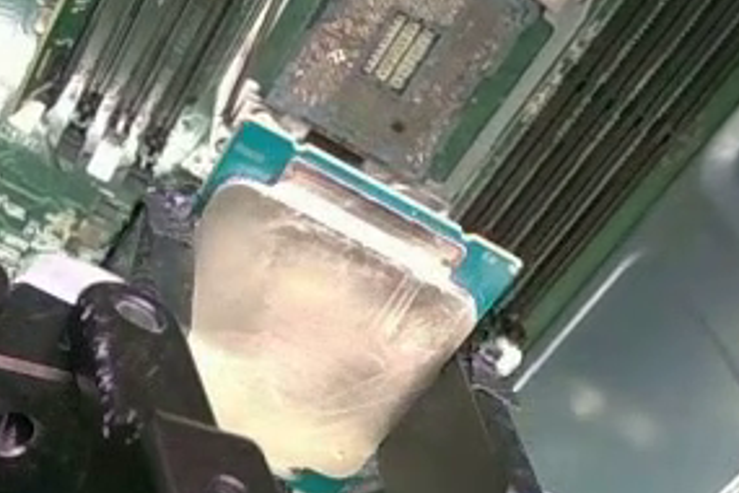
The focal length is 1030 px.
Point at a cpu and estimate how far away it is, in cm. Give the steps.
Position in the image: (320, 328)
Edge pixels: (192, 247), (427, 383)
Size in pixels = √((427 − 192)² + (383 − 247)²) = 272 px
Actual size ≈ 4.1 cm
Distance from the camera = focal length × actual size ÷ size in pixels = 1030 × 4.1 ÷ 272 = 15.5 cm
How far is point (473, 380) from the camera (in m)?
0.15
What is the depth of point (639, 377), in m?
0.28
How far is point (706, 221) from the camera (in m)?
0.28
